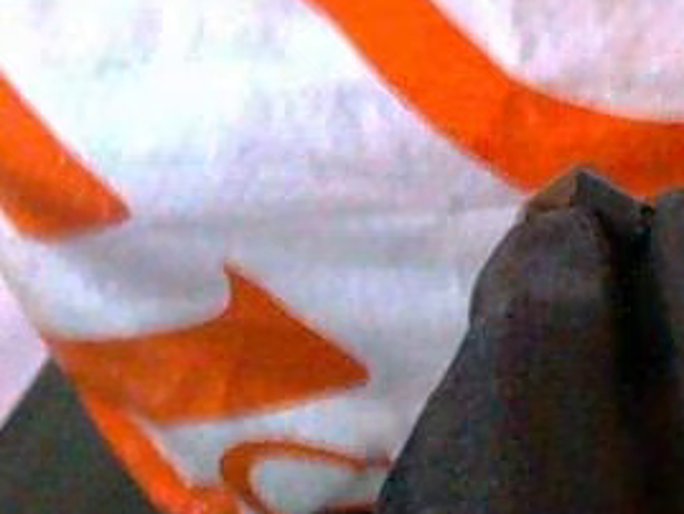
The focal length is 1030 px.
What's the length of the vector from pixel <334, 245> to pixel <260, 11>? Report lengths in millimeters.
Around 54 millimeters.
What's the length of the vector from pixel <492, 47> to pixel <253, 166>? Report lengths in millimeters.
Around 54 millimeters.
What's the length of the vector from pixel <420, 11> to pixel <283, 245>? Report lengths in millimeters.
Around 65 millimeters.
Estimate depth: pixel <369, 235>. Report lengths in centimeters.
About 20.9 centimeters.
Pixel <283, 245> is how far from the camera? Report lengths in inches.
8.5 inches, roughly.
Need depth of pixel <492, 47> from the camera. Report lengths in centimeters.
Pixel <492, 47> sits about 16.9 centimeters away.
